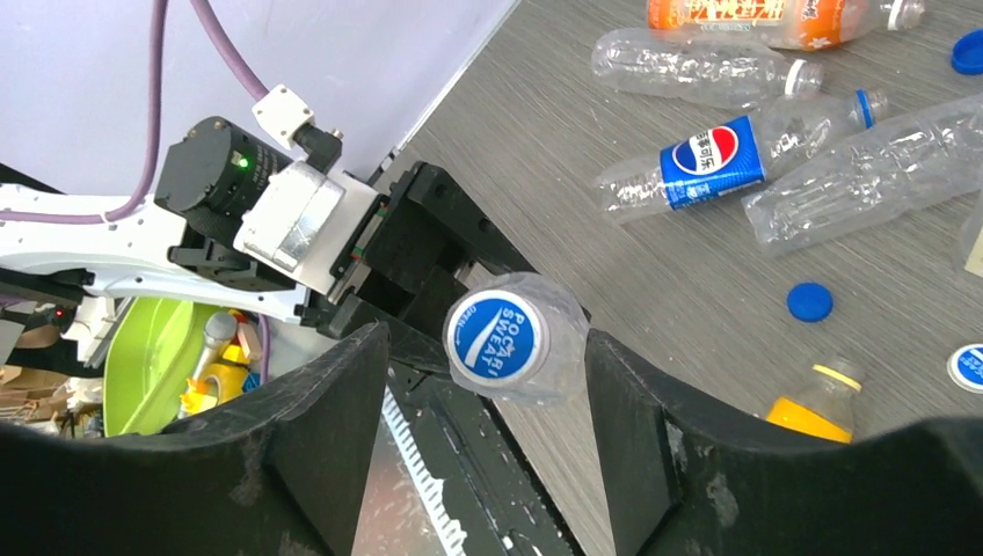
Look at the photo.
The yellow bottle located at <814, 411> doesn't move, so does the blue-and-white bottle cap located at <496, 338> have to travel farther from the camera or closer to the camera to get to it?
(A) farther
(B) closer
A
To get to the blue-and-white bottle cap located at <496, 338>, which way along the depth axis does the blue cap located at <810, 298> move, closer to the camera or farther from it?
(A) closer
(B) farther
A
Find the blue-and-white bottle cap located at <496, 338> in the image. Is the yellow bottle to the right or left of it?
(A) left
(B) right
B
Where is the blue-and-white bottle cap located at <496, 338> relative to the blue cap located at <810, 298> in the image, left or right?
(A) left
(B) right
A
